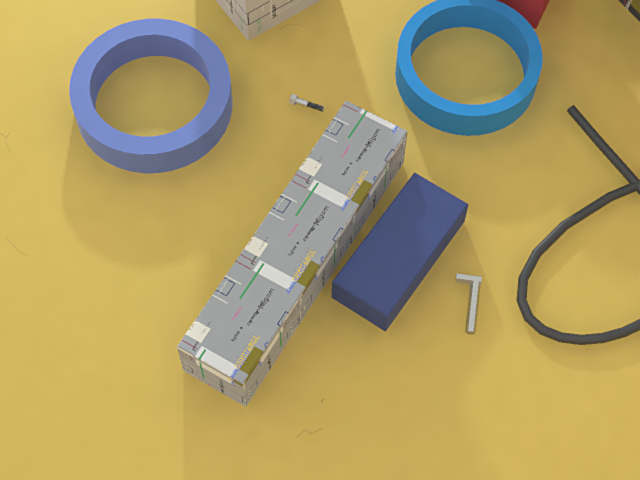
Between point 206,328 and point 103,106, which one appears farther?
point 103,106

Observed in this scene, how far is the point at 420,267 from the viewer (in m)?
0.747

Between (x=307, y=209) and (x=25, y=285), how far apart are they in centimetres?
17.7

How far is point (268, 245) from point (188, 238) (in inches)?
2.73

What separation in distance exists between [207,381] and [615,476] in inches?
9.34

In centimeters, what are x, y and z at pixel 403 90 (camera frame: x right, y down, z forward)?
(5.3, -9.6, 81.8)

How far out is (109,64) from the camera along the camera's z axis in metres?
0.826

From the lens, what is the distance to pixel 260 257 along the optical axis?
732 mm

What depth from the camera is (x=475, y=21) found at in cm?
84.6

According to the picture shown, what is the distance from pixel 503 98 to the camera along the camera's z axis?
0.800 meters

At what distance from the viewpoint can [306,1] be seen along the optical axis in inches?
33.51

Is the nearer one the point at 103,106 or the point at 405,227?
the point at 405,227

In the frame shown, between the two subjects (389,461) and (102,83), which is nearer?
(389,461)

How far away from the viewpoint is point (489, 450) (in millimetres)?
725

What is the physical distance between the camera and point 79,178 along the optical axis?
0.800 m

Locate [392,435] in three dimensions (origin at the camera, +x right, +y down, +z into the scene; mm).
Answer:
(41, 111, 728)

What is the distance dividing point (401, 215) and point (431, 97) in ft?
0.283
